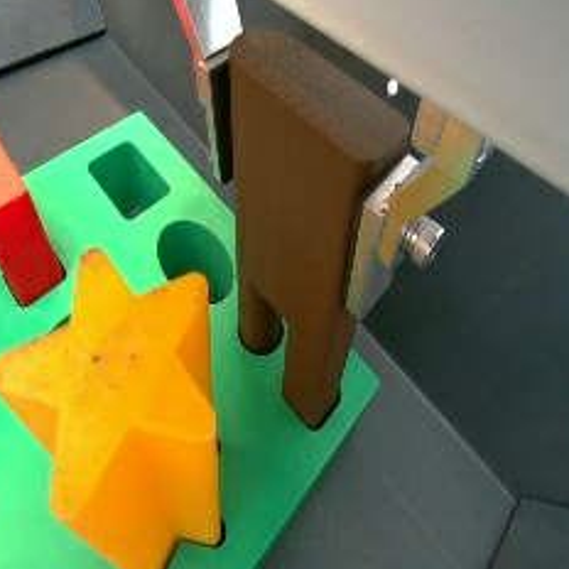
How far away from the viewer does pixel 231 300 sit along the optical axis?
0.739 feet

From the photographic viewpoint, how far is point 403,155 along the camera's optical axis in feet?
0.373

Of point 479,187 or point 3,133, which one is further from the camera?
point 3,133

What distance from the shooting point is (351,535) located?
223mm

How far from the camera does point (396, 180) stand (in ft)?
0.362

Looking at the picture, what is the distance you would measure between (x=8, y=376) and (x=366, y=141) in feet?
0.332

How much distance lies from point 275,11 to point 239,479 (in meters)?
0.228

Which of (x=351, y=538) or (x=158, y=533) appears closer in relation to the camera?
(x=158, y=533)

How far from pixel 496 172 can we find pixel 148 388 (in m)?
0.198

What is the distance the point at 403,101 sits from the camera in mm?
230

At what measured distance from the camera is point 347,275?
0.435 feet

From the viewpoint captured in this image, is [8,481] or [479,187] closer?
[8,481]

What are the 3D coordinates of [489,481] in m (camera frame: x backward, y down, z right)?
(-0.248, 0.097, 0.133)

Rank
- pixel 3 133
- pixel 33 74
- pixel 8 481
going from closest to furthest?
pixel 8 481
pixel 3 133
pixel 33 74

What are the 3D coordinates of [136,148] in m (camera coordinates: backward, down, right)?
(-0.272, -0.073, -0.106)

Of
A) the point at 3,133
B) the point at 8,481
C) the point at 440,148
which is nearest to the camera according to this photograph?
the point at 440,148

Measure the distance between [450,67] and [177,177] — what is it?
221 millimetres

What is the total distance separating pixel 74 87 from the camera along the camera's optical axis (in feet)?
1.217

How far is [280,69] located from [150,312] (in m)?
0.069

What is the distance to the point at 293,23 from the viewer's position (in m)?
0.259

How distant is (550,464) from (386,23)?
0.235 m

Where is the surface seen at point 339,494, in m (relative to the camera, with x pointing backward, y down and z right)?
(-0.233, 0.097, 0.034)

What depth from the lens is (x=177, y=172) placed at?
0.266m
